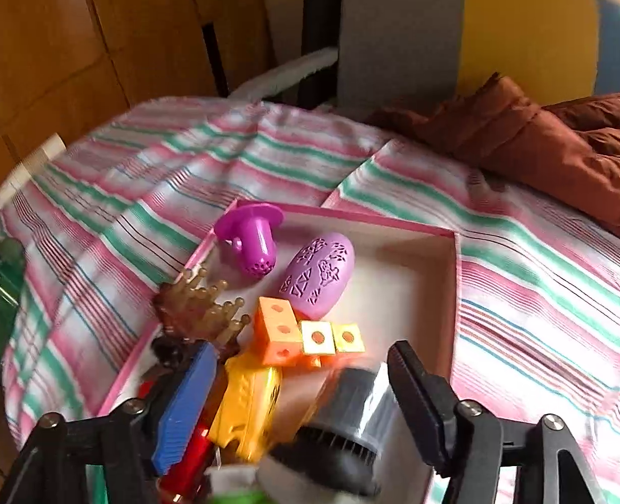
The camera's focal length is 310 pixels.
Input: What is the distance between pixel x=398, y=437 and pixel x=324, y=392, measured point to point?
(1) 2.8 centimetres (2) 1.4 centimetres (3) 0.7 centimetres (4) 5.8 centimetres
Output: 4
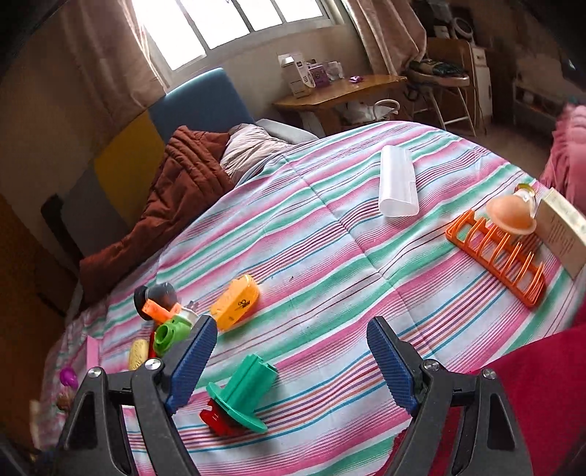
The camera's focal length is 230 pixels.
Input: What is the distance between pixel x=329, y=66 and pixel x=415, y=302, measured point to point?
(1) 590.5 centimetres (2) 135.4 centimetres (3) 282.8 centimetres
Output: 2
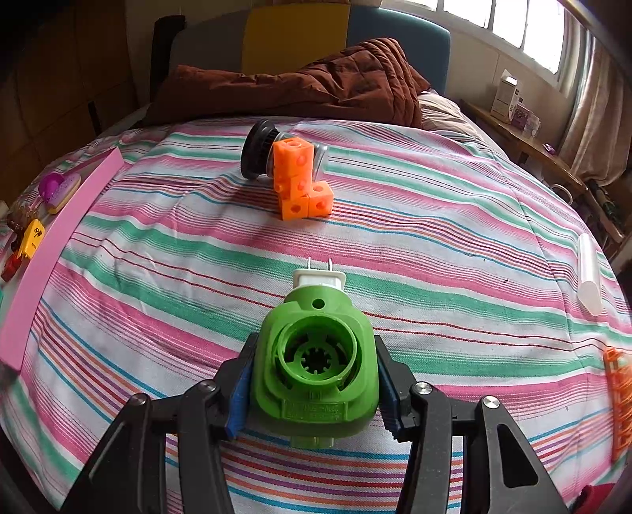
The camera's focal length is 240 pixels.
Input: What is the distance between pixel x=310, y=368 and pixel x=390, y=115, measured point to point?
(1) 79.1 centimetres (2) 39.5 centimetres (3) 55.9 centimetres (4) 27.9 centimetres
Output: 2
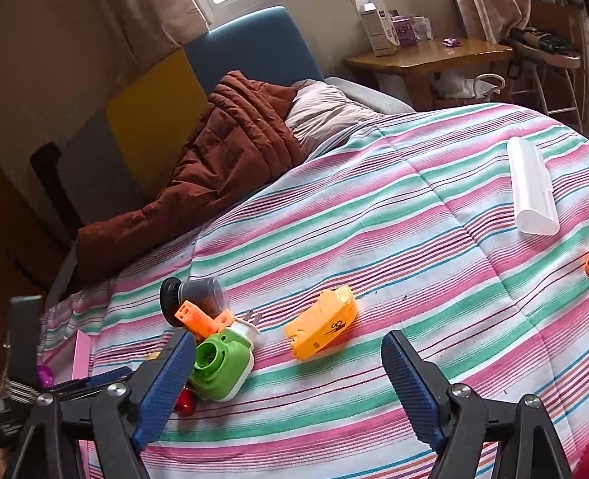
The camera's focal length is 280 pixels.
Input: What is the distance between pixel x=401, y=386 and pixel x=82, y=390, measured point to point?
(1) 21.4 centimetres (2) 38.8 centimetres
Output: 1
